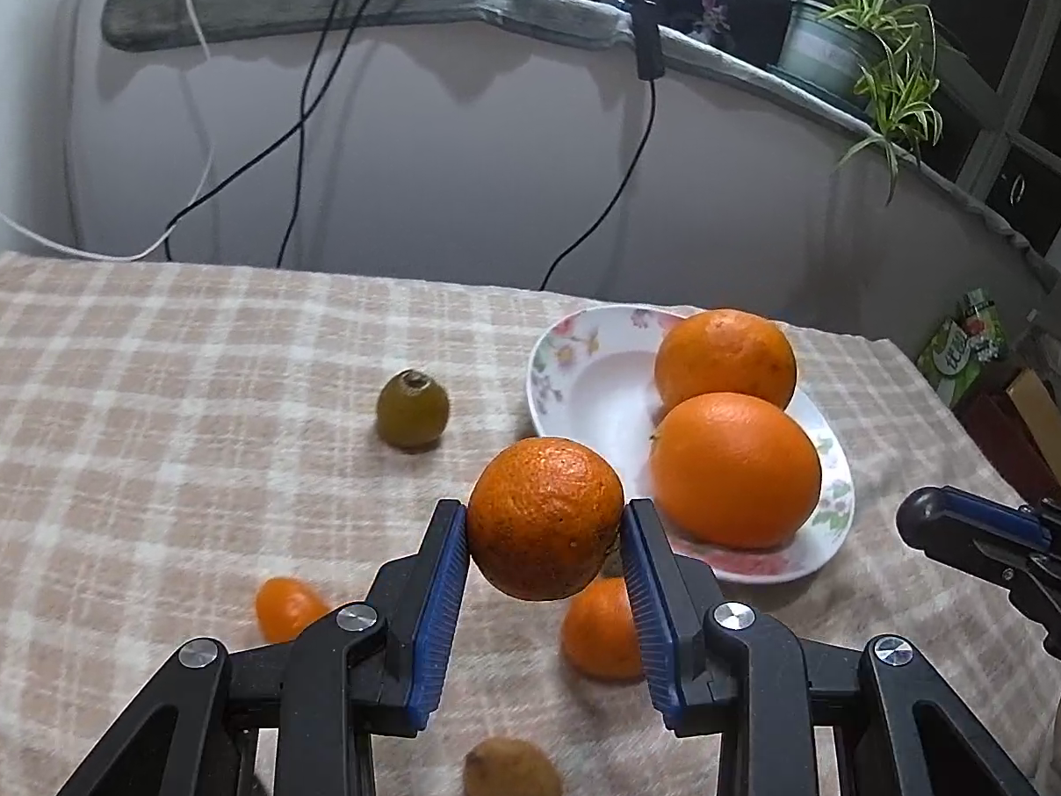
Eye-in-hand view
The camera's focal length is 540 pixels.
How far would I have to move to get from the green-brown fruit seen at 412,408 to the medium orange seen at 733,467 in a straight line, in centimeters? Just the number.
13.0
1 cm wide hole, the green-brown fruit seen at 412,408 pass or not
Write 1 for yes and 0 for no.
0
